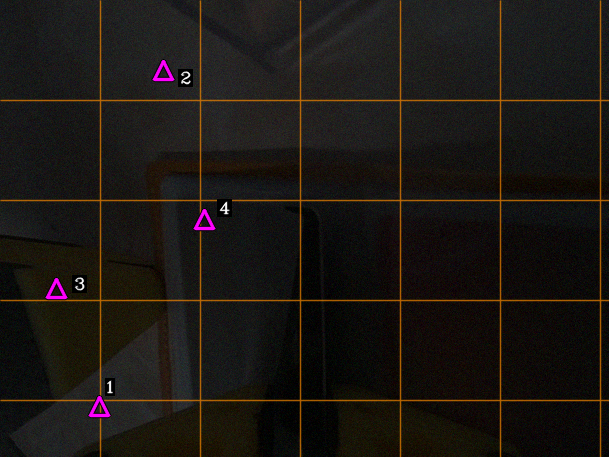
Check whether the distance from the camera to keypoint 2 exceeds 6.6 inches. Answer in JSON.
{"value": false}

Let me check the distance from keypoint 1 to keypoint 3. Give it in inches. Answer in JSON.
{"value_in": 4.4}

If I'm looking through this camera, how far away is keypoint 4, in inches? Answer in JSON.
{"value_in": 4.6}

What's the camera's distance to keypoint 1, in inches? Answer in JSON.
{"value_in": 7.6}

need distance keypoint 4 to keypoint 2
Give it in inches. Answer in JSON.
{"value_in": 1.7}

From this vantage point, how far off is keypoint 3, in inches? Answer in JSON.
{"value_in": 4.3}

